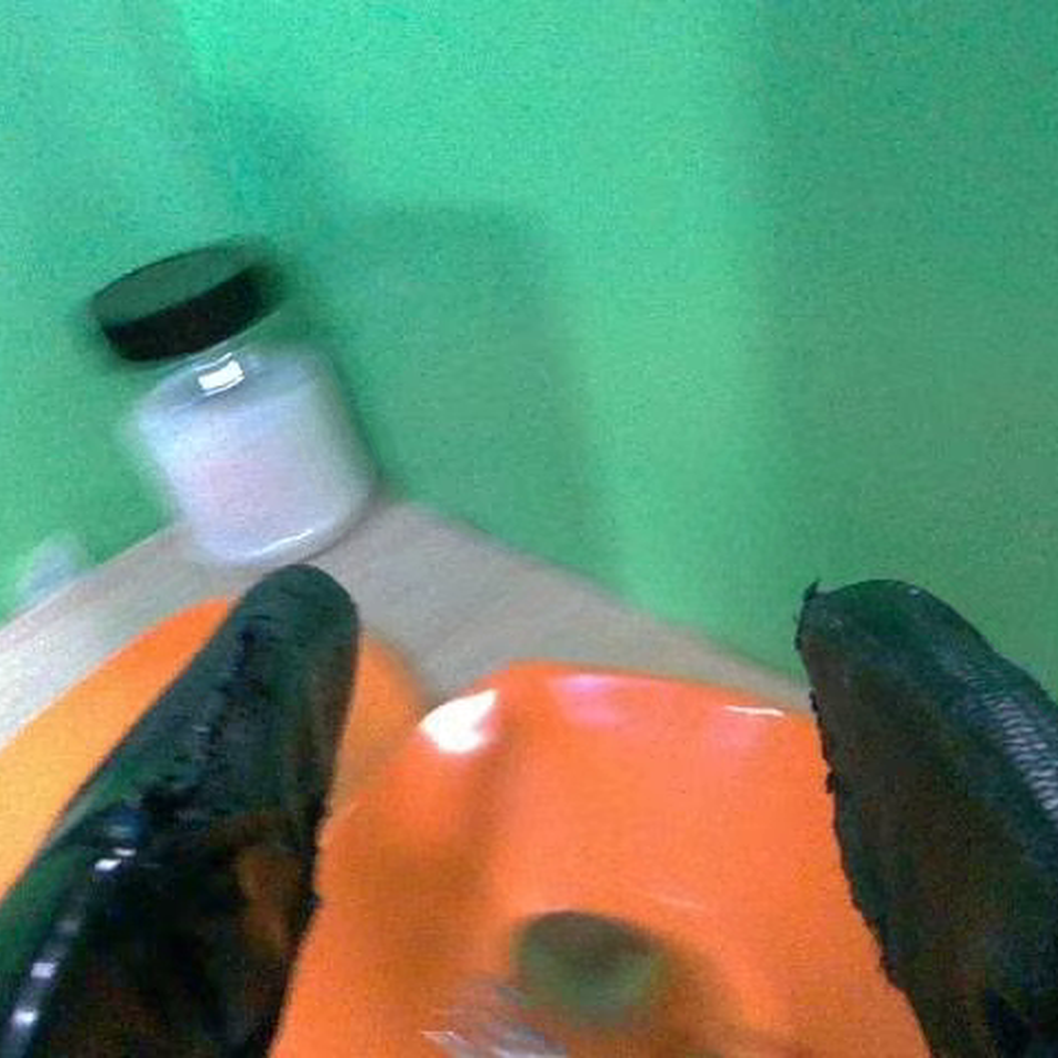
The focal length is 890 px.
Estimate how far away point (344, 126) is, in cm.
37.6
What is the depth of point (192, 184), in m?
0.518
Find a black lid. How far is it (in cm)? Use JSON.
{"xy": [179, 307], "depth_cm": 42.9}
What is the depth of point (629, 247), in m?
0.290
